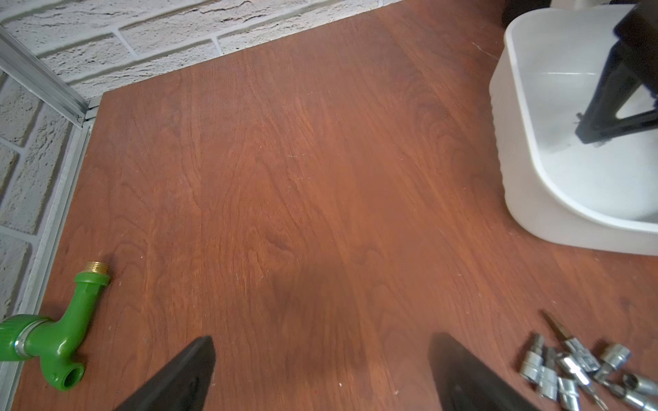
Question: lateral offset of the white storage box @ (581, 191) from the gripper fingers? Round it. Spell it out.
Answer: Ten inches to the right

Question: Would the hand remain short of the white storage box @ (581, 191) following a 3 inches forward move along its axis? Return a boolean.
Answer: True

